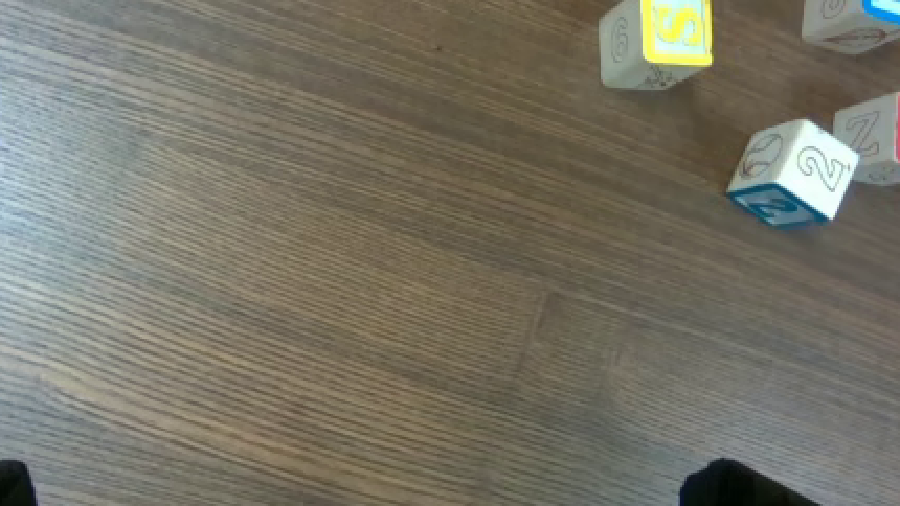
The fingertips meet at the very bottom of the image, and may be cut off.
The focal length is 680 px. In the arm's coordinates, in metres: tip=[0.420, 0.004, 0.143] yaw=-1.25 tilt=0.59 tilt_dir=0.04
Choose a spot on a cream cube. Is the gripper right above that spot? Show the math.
Cream cube: pixel (796, 168)
Going straight down, the gripper lands at: (291, 394)
Gap right in the picture ≈ 0.189 m
Gap up in the picture ≈ 0.088 m
Picture right, in the arm's axes = (cos(yaw), sin(yaw)) = (cos(-1.25), sin(-1.25)) = (0.315, -0.949)
Picture up, in the arm's axes = (-sin(yaw), cos(yaw)) = (0.949, 0.315)
Move = gap right × picture right + gap up × picture up = 0.189 × (0.315, -0.949) + 0.088 × (0.949, 0.315) = (0.143, -0.152) m
New position = tip + move = (0.420, 0.004) + (0.143, -0.152) = (0.563, -0.148) m
Distance to move = √(0.143² + (-0.152)²) = 0.209 m
Lined up (within 0.02 m)? 0.209 ≥ 0.02, so no
